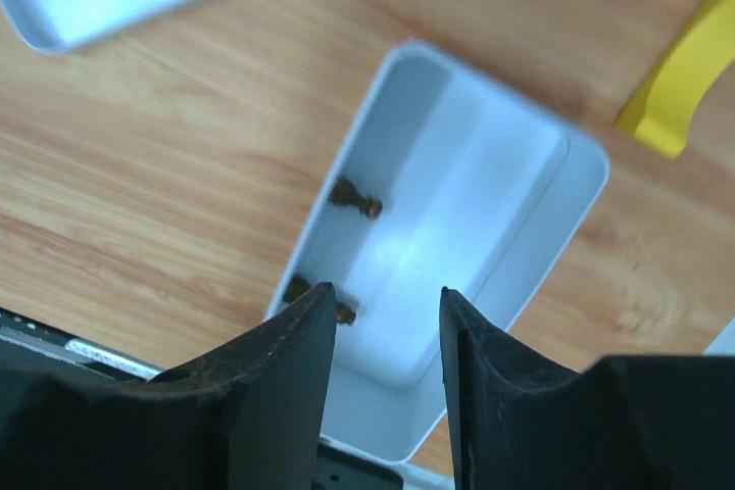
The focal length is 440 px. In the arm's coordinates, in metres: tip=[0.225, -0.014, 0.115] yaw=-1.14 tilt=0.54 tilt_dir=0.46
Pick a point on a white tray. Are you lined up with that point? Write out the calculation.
White tray: at (487, 174)
Spot straight below the gripper: (397, 215)
Gap right in the picture ≈ 0.048 m
Gap up in the picture ≈ 0.023 m
Picture right, in the arm's axes = (cos(yaw), sin(yaw)) = (cos(-1.14), sin(-1.14)) = (0.418, -0.909)
Picture up, in the arm's axes = (-sin(yaw), cos(yaw)) = (0.909, 0.418)
Move = gap right × picture right + gap up × picture up = 0.048 × (0.418, -0.909) + 0.023 × (0.909, 0.418) = (0.041, -0.034) m
Target = tip + move = (0.225, -0.014) + (0.041, -0.034) = (0.266, -0.048) m
Length of the move = √(0.041² + (-0.034)²) = 0.053 m
Lined up (within 0.02 m)? 0.053 ≥ 0.02, so no
